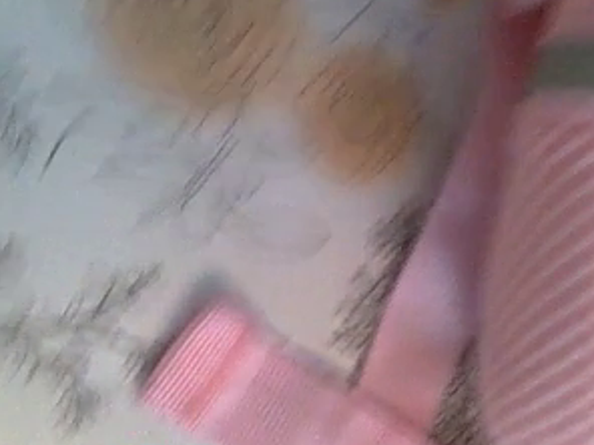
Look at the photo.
(1) What depth would a depth sensor at the camera report for the pink strap at (289, 417) in cm? Digits only.
Solution: 17.3
(2) Which sits closer to the camera, the point at (472, 373) or the point at (63, 3), in this frame?
Solution: point at (63, 3)
(3) In terms of depth, which comes first from the camera: the point at (506, 329) or the point at (249, 259)?
Solution: point at (506, 329)
(4) Range to the point at (330, 231) in cm? Digits only.
Solution: 17.0
(5) Check: the point at (35, 71) nearer than 6 centimeters to camera? Return a boolean.
Solution: false
(6) Is the point at (221, 15) nearer than 30 centimeters to the camera or not? Return a boolean.
Solution: true
(7) Can you measure the pink strap at (289, 417) to the point at (63, 3) in cm? Digits only.
Solution: 9.7
